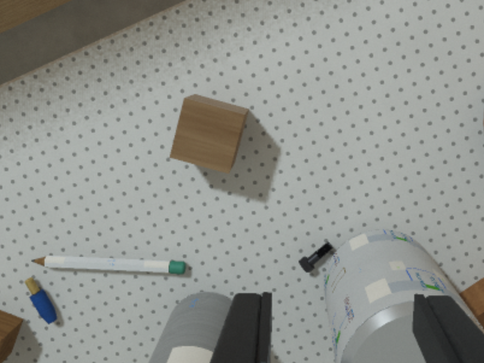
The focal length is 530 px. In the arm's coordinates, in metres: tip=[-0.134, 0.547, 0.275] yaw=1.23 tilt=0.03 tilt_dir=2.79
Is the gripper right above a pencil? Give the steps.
Pencil: at (112, 264)
Spot straight below the gripper: (308, 155)
Error right in the image ≈ -0.125 m
Error up in the image ≈ -0.071 m
Image right, in the arm's axes = (cos(yaw), sin(yaw)) = (cos(1.23), sin(1.23)) = (0.334, 0.942)
Image up, in the arm's axes = (-sin(yaw), cos(yaw)) = (-0.942, 0.334)
Move = error right * image right + error up * image up = -0.125 * (0.334, 0.942) + (-0.071) * (-0.942, 0.334) = (0.025, -0.141) m
Target = tip + move = (-0.134, 0.547) + (0.025, -0.141) = (-0.109, 0.406) m
Length of the move = sqrt(0.025^2 + (-0.141)^2) = 0.143 m
Lined up (within 0.02 m)? 0.143 >= 0.02, so no
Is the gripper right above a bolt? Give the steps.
Bolt: at (314, 257)
Spot straight below the gripper: (308, 155)
Error right in the image ≈ 0.005 m
Error up in the image ≈ -0.065 m
Image right, in the arm's axes = (cos(yaw), sin(yaw)) = (cos(1.23), sin(1.23)) = (0.334, 0.942)
Image up, in the arm's axes = (-sin(yaw), cos(yaw)) = (-0.942, 0.334)
Move = error right * image right + error up * image up = 0.005 * (0.334, 0.942) + (-0.065) * (-0.942, 0.334) = (0.063, -0.017) m
Target = tip + move = (-0.134, 0.547) + (0.063, -0.017) = (-0.071, 0.530) m
Length of the move = sqrt(0.063^2 + (-0.017)^2) = 0.065 m
Lined up (within 0.02 m)? 0.065 >= 0.02, so no
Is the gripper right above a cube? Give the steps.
Cube: at (208, 133)
Spot straight below the gripper: (308, 155)
Error right in the image ≈ -0.058 m
Error up in the image ≈ 0.019 m
Image right, in the arm's axes = (cos(yaw), sin(yaw)) = (cos(1.23), sin(1.23)) = (0.334, 0.942)
Image up, in the arm's axes = (-sin(yaw), cos(yaw)) = (-0.942, 0.334)
Move = error right * image right + error up * image up = -0.058 * (0.334, 0.942) + 0.019 * (-0.942, 0.334) = (-0.037, -0.048) m
Target = tip + move = (-0.134, 0.547) + (-0.037, -0.048) = (-0.171, 0.499) m
Length of the move = sqrt((-0.037)^2 + (-0.048)^2) = 0.061 m
Lined up (within 0.02 m)? 0.061 >= 0.02, so no
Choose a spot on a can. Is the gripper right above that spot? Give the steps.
Can: at (385, 340)
Spot straight below the gripper: (308, 155)
Error right in the image ≈ 0.031 m
Error up in the image ≈ -0.064 m
Image right, in the arm's axes = (cos(yaw), sin(yaw)) = (cos(1.23), sin(1.23)) = (0.334, 0.942)
Image up, in the arm's axes = (-sin(yaw), cos(yaw)) = (-0.942, 0.334)
Move = error right * image right + error up * image up = 0.031 * (0.334, 0.942) + (-0.064) * (-0.942, 0.334) = (0.071, 0.008) m
Target = tip + move = (-0.134, 0.547) + (0.071, 0.008) = (-0.063, 0.555) m
Length of the move = sqrt(0.071^2 + 0.008^2) = 0.071 m
Lined up (within 0.02 m)? 0.071 >= 0.02, so no
